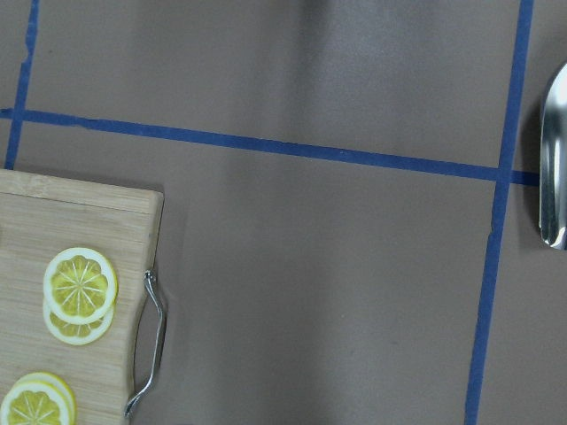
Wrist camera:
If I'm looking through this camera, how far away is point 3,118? About 351 millimeters.
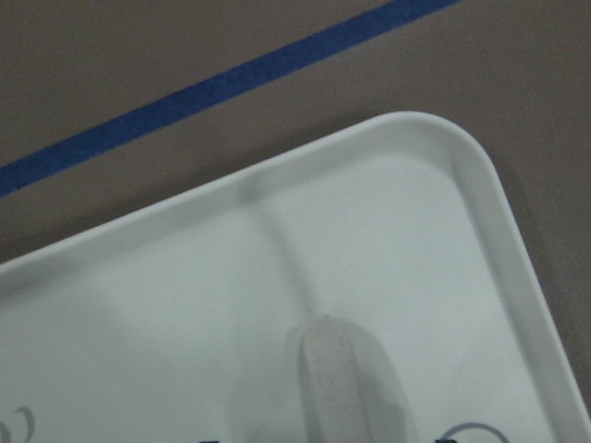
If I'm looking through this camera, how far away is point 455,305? About 160 millimeters.
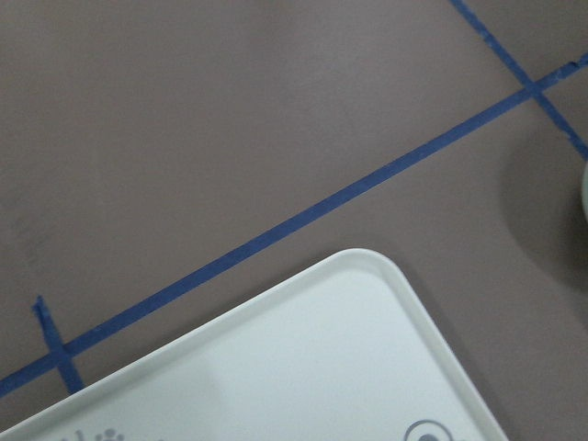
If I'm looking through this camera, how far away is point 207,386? About 281 millimeters.
